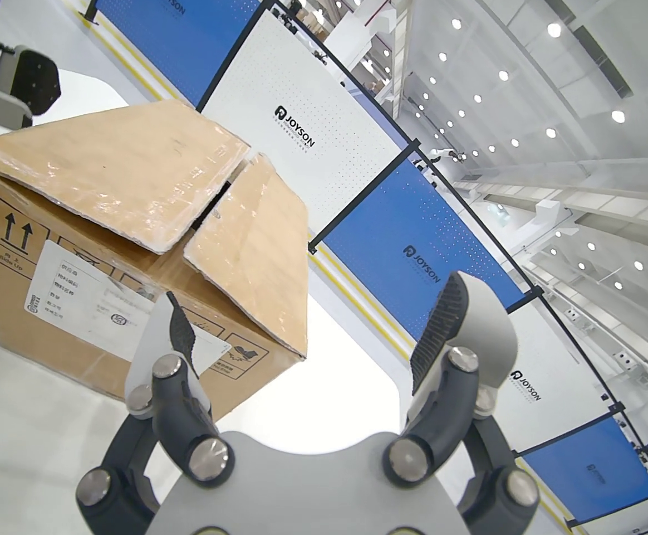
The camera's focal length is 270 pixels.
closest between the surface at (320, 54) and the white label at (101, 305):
white label at (101, 305)
